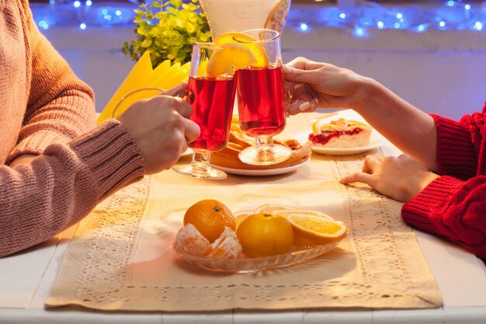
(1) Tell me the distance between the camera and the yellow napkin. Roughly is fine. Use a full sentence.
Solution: The yellow napkin is at a depth of 6 feet.
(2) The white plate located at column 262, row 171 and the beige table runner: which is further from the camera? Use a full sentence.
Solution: Given the white plate located at column 262, row 171 and the beige table runner, the farther one from the lens is the white plate.
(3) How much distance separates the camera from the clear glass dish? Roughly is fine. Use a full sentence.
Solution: The clear glass dish is at a depth of 4 feet.
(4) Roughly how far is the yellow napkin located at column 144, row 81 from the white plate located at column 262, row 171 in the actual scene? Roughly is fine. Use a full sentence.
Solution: The distance separating the yellow napkin located at column 144, row 81 and the white plate located at column 262, row 171 is roughly 1 foot.
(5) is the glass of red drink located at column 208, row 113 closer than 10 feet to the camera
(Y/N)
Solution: Y
